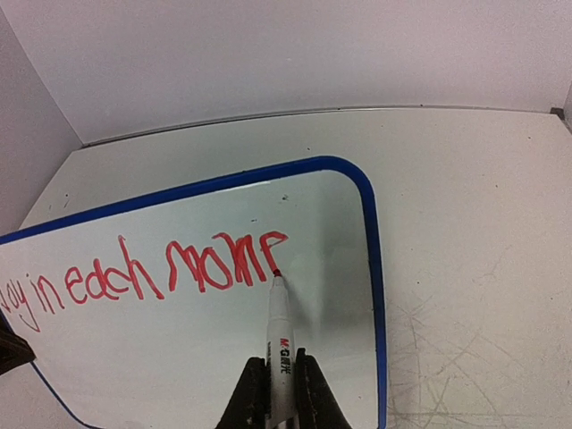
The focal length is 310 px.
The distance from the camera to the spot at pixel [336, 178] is 5.0 in.
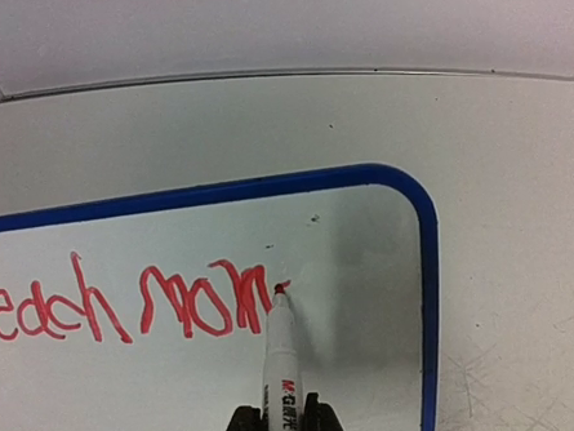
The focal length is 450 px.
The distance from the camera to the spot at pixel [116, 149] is 19.6 in.
